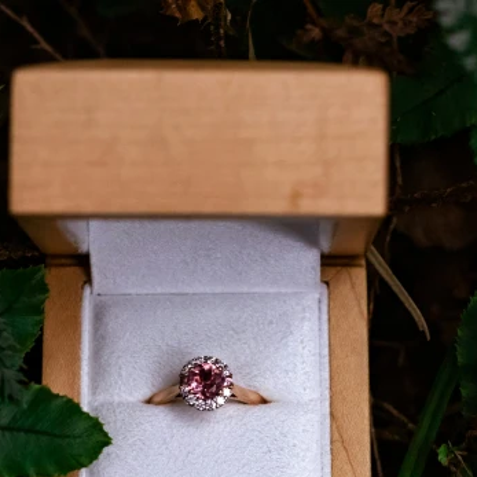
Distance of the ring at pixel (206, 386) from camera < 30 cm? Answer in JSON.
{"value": true}
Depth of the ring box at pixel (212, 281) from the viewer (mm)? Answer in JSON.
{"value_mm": 225}
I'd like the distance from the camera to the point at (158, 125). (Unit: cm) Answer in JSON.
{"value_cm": 17.9}
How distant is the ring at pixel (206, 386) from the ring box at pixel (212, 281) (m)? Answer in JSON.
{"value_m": 0.019}
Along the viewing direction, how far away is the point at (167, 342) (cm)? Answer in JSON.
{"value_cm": 23.0}
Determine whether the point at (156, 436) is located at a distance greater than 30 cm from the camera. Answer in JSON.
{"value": false}
